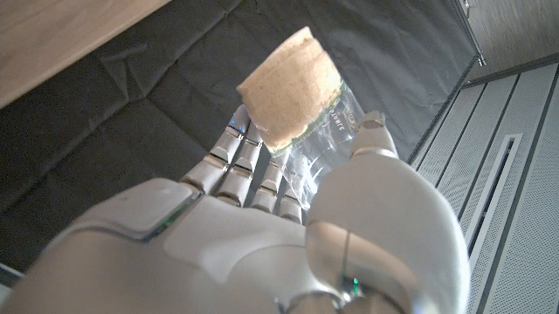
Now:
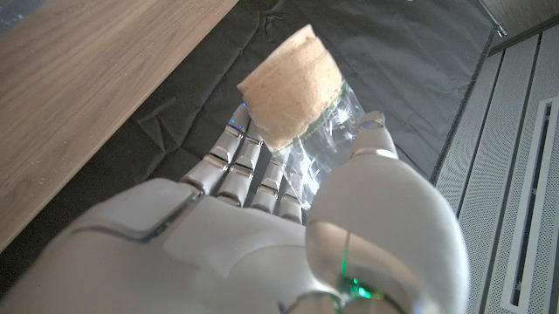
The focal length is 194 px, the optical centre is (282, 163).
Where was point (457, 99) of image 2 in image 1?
[431, 114]
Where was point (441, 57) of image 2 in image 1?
[423, 70]
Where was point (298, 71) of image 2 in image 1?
moved
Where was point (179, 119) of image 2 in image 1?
[148, 68]
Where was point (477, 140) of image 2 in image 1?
[447, 161]
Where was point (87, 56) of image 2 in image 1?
out of view
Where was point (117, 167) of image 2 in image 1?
[71, 102]
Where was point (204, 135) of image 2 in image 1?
[173, 91]
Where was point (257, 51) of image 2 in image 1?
[243, 18]
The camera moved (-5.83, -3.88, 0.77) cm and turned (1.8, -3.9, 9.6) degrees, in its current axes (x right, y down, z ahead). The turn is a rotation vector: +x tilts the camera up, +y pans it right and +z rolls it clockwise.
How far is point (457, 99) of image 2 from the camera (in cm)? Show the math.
In image 1: (431, 114)
Lens distortion: small
Without the rotation = (431, 114) rotated by (-1.8, 3.9, -9.6) degrees = (441, 92)
Disparity in x = 441 - 457 = -16 px
Pixels from centre = 441 - 282 = 159 px
Depth = (focal length × move right - pixels from centre × move ahead) / disparity = (194 × (-5.83) - 159 × 0.77) / (-16) = (-1131.02 - 122.43) / (-16) = -1253.45 / (-16) = 78.3 cm
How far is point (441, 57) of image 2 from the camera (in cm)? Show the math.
In image 1: (423, 70)
Lens distortion: small, but non-square pixels can throw off triangulation
Estimated depth ≈ 77.8 cm
